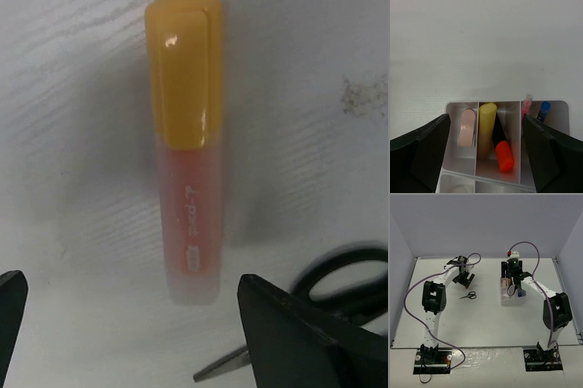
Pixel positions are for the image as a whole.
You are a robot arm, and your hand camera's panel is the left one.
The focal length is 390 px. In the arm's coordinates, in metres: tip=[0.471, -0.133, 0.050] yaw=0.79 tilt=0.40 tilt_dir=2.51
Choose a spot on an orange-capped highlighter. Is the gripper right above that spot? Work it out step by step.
Orange-capped highlighter: at (185, 152)
Spot straight below the gripper: (137, 248)
Offset right in the picture ≈ 0.018 m
Offset up in the picture ≈ 0.049 m
Picture right, in the arm's axes = (cos(yaw), sin(yaw)) = (cos(0.79), sin(0.79)) = (0.704, 0.710)
Picture up, in the arm's axes = (-sin(yaw), cos(yaw)) = (-0.710, 0.704)
Move = offset right × picture right + offset up × picture up = 0.018 × (0.704, 0.710) + 0.049 × (-0.710, 0.704) = (-0.022, 0.047) m
Target = tip + move = (0.471, -0.133) + (-0.022, 0.047) = (0.449, -0.086) m
Length of the move = √((-0.022)² + 0.047²) = 0.052 m
Lined up (within 0.02 m)? 0.052 ≥ 0.02, so no
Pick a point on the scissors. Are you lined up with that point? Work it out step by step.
Scissors: at (362, 294)
Spot straight below the gripper: (137, 248)
Offset right in the picture ≈ 0.100 m
Offset up in the picture ≈ -0.017 m
Picture right, in the arm's axes = (cos(yaw), sin(yaw)) = (cos(0.79), sin(0.79)) = (0.704, 0.710)
Picture up, in the arm's axes = (-sin(yaw), cos(yaw)) = (-0.710, 0.704)
Move = offset right × picture right + offset up × picture up = 0.100 × (0.704, 0.710) + (-0.017) × (-0.710, 0.704) = (0.082, 0.059) m
Target = tip + move = (0.471, -0.133) + (0.082, 0.059) = (0.553, -0.074) m
Length of the move = √(0.082² + 0.059²) = 0.101 m
Lined up (within 0.02 m)? 0.101 ≥ 0.02, so no
